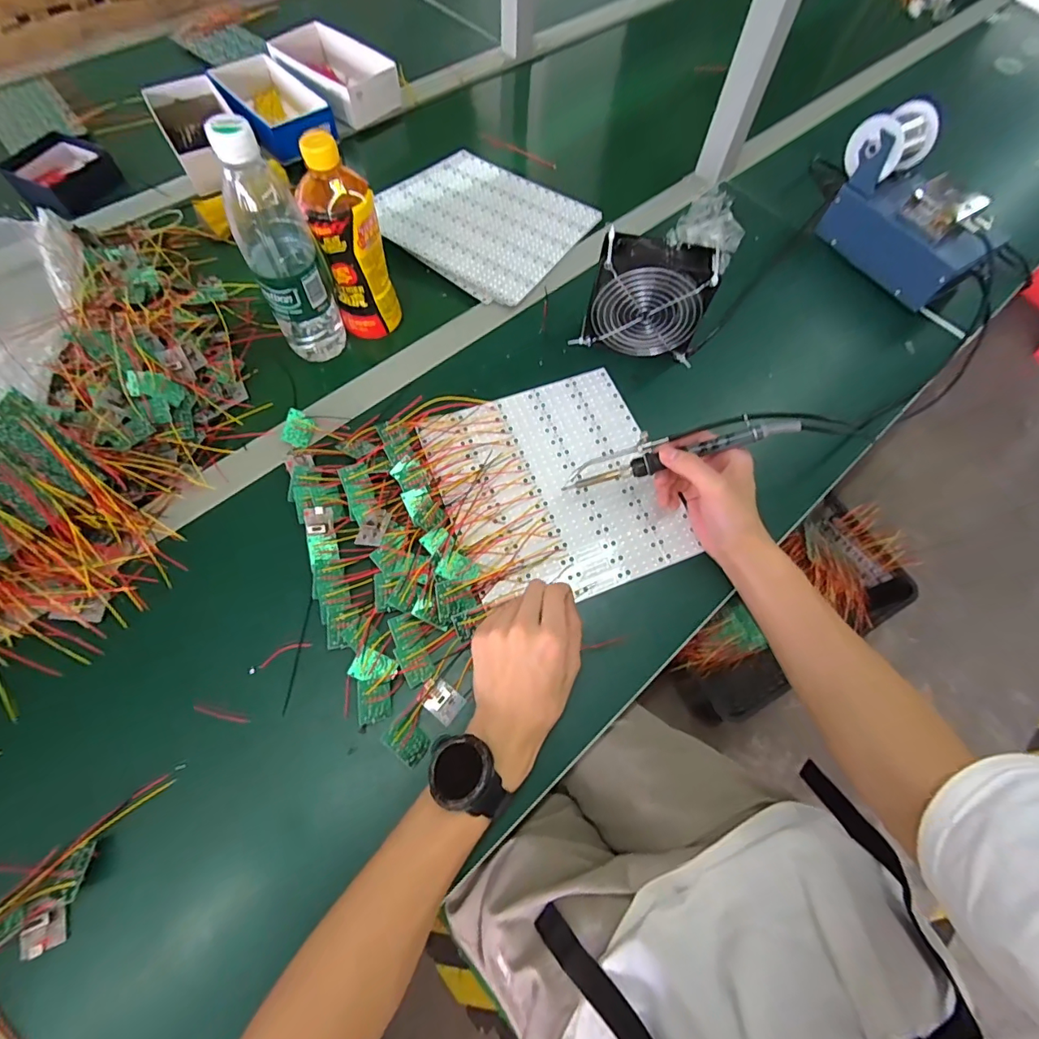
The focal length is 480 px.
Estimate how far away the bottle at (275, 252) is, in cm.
46.3
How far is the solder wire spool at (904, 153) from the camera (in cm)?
58.1
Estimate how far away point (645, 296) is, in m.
0.49
